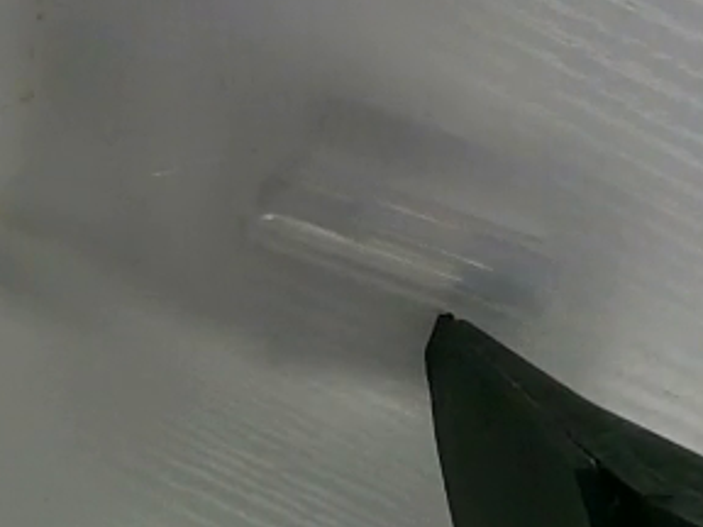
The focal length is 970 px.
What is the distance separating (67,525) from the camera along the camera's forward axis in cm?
17.6

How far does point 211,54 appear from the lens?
13.9 centimetres

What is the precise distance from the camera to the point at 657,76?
13.5 cm

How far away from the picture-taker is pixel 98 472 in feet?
0.56

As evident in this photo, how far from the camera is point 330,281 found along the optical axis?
0.15m

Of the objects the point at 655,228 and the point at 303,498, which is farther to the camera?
the point at 303,498

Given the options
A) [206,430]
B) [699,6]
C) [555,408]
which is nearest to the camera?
[555,408]

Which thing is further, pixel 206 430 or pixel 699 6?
pixel 206 430

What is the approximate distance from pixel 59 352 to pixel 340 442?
0.05 meters

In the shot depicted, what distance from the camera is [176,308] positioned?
0.16m

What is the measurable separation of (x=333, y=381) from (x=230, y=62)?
5.4 cm

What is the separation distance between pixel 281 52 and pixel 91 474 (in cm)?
8.5

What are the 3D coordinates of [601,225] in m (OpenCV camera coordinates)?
(0.036, -0.006, 0.144)

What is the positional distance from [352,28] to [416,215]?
1.16 inches

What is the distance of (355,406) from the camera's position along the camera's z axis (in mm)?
160

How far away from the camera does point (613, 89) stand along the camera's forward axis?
5.37 inches

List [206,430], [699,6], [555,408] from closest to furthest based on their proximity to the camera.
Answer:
[555,408], [699,6], [206,430]

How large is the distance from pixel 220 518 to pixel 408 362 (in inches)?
1.83

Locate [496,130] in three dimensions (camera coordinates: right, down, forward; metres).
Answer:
(0.020, -0.019, 0.140)

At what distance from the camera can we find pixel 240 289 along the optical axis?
154mm

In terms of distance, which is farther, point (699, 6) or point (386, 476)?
point (386, 476)

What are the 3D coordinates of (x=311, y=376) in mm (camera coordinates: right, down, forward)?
(-7, 18, 159)

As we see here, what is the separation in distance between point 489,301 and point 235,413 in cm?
4.6
